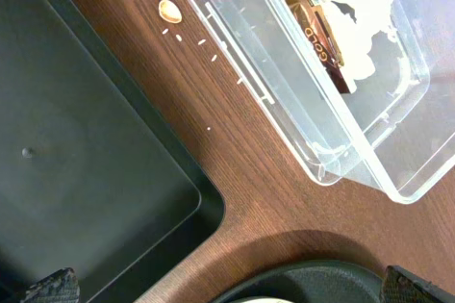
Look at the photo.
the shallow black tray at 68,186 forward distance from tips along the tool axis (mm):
148
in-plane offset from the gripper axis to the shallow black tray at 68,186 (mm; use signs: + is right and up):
-131, -46
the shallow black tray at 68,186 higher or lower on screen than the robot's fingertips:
higher
